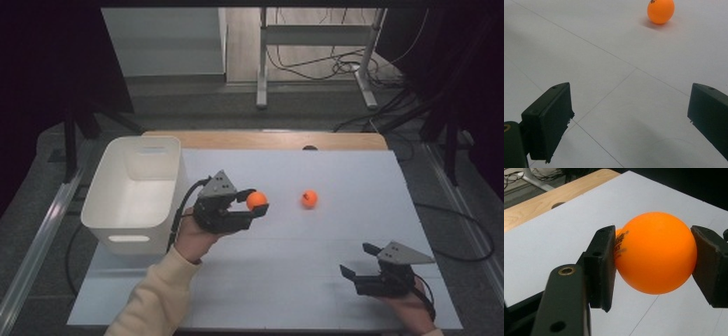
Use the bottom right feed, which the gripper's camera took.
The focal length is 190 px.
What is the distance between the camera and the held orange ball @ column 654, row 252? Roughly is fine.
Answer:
9 centimetres or so.
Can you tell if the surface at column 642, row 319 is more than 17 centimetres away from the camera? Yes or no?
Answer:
Yes.
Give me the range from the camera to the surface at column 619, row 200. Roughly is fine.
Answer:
The depth is 47 centimetres.
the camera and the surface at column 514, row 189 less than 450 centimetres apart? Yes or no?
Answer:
Yes.
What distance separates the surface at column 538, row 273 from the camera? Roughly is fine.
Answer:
It's about 31 centimetres away.
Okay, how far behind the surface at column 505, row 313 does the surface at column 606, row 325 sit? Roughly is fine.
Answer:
Close to 18 centimetres.
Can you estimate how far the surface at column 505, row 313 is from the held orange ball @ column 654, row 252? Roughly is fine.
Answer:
Approximately 6 centimetres.
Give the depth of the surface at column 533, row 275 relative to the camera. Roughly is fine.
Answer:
31 centimetres.
